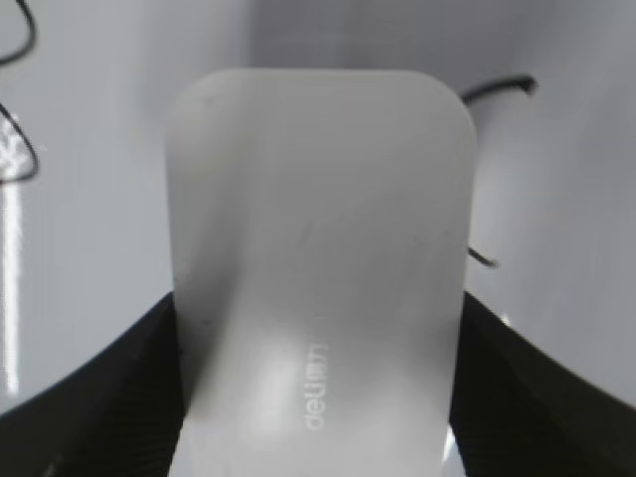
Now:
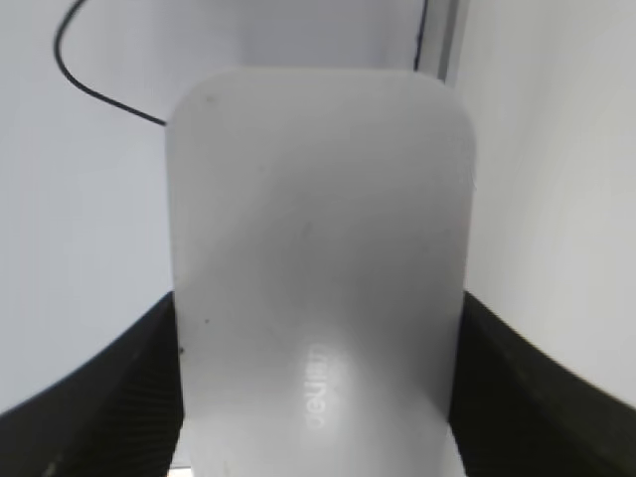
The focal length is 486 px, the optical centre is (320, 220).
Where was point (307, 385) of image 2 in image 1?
moved
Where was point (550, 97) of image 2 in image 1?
out of view
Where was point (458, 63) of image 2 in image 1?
out of view
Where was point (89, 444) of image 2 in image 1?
on the gripper
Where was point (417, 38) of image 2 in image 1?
out of view
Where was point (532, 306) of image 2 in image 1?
out of view
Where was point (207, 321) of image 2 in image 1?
moved
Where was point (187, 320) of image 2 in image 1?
moved
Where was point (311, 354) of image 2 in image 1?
moved
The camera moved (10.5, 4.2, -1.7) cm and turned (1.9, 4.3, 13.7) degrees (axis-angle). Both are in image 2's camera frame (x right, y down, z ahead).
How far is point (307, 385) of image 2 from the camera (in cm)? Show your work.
In image 1: it moved, so can't triangulate
Depth by eye ≈ 10.8 cm
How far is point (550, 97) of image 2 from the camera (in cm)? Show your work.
In image 1: out of view, so can't triangulate
Depth by eye ≈ 23.3 cm
